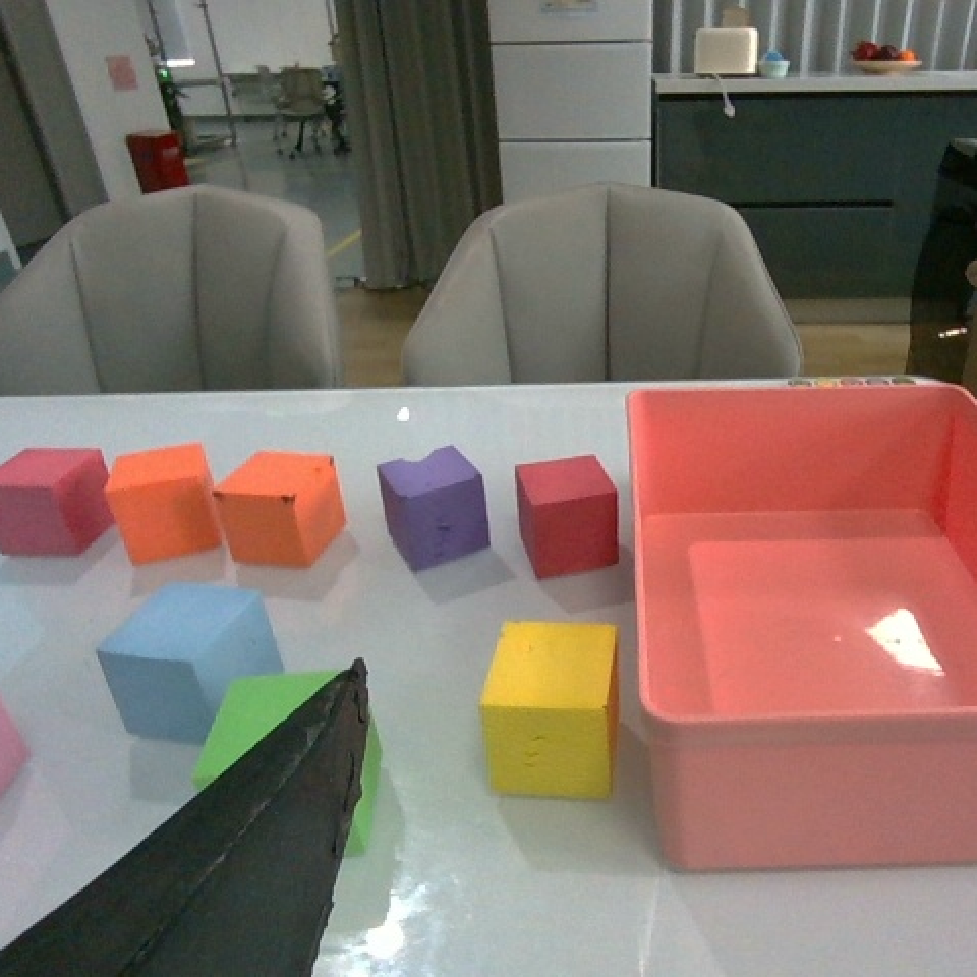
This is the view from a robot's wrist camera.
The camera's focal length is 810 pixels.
Answer: to be horizontally centred in the photo, the pink bin at <864, 570> moves left.
The side of the image the yellow cube at <552, 676> must move toward to reach the pink bin at <864, 570> is the right.
